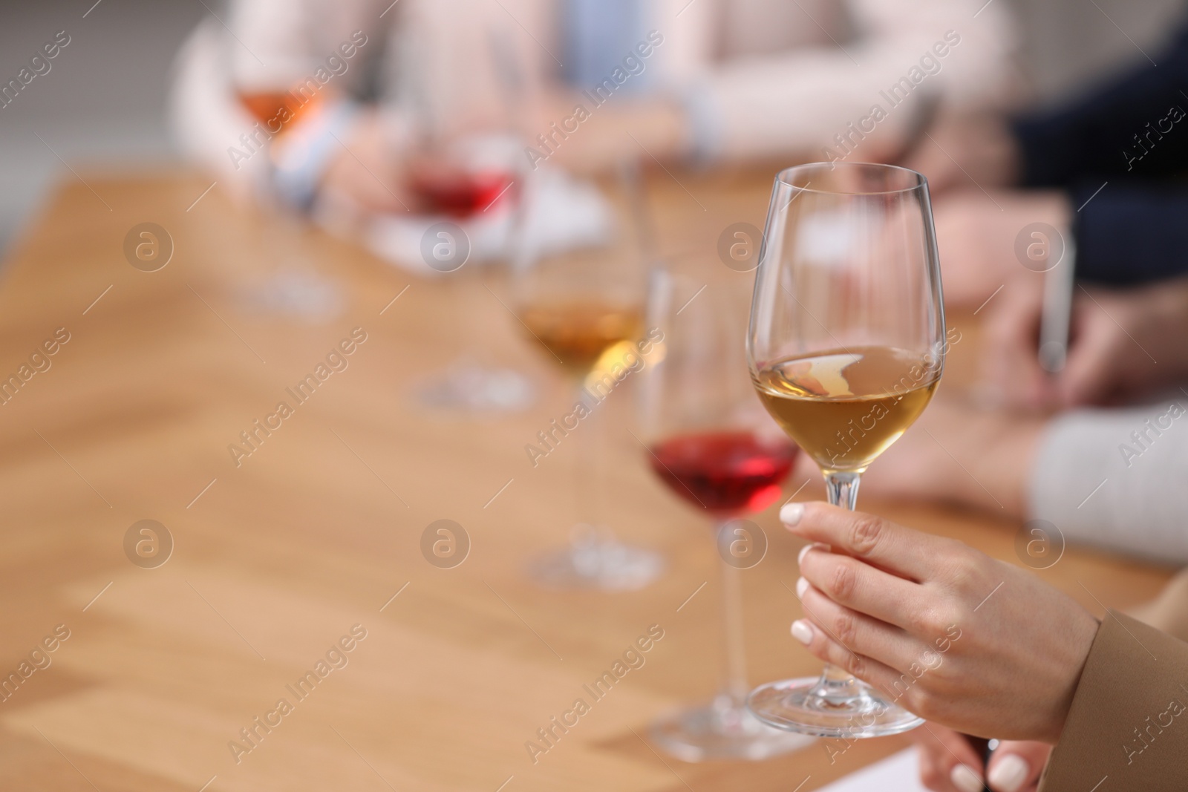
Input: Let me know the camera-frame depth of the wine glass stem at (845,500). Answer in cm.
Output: 68.7 cm
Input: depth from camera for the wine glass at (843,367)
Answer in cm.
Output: 66.2 cm
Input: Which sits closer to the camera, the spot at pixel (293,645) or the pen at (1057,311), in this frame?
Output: the spot at pixel (293,645)
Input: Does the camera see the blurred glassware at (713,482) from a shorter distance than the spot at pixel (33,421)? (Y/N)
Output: Y
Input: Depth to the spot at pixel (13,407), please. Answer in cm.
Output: 113.4 cm
